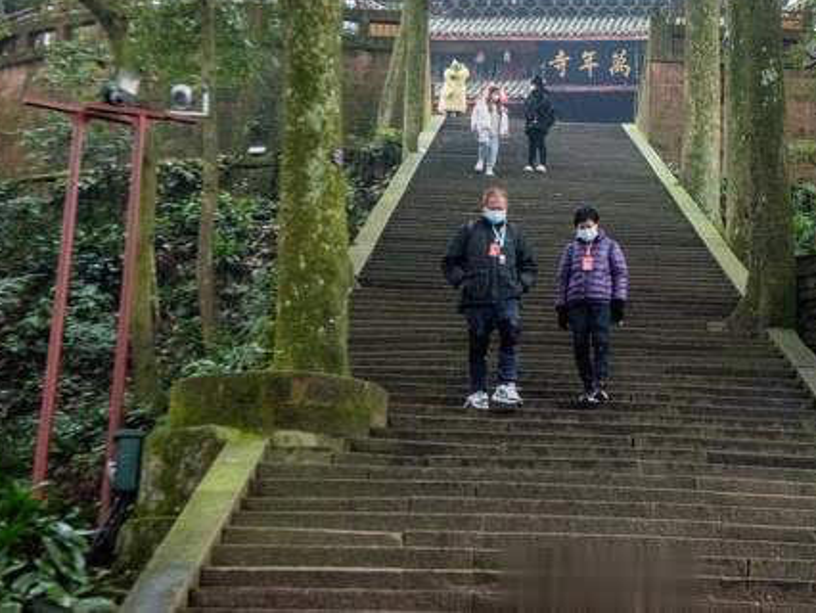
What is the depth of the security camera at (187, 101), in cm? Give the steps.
Endpoints: (170, 101), (210, 101)
Physical size ≈ 26.3 cm
Apparent size = 210 − 170 = 40 px
Focal length ≈ 1380 px
Distance = focal length × physical size / apparent size = 1380 × 26.3 / 40 = 907.4 cm
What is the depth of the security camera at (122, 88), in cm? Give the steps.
Endpoints: (101, 88), (139, 88)
Physical size ≈ 23.4 cm
Apparent size = 139 − 101 = 38 px
Distance = focal length × physical size / apparent size = 1380 × 23.4 / 38 = 849.8 cm
